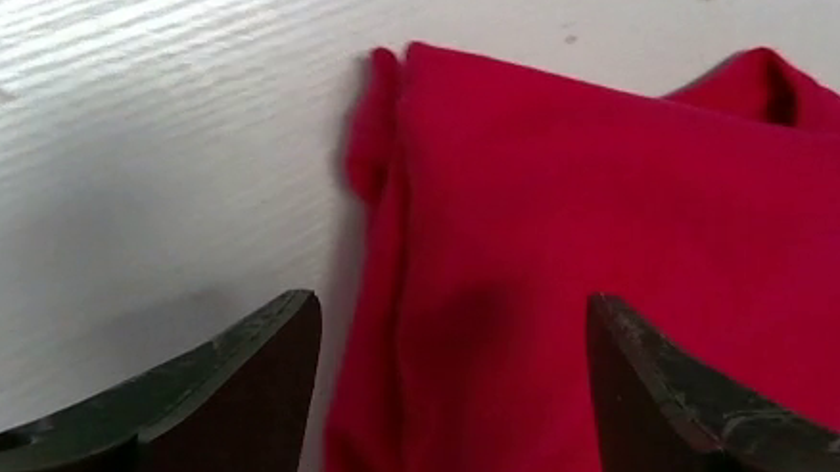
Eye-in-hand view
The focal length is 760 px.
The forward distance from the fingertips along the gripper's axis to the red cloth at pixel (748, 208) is 0.064 m.
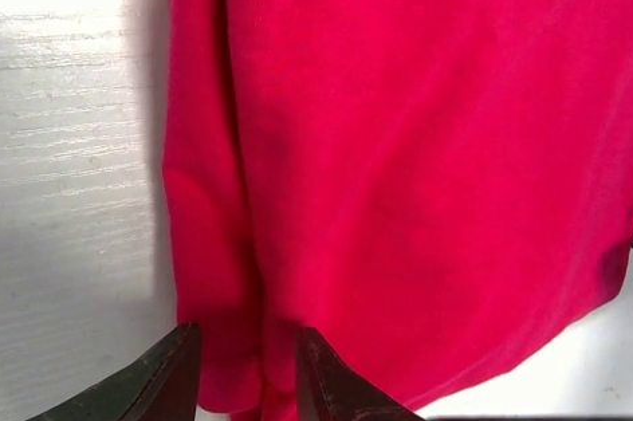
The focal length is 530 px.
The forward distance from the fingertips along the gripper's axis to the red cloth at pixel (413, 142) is 0.045 m.
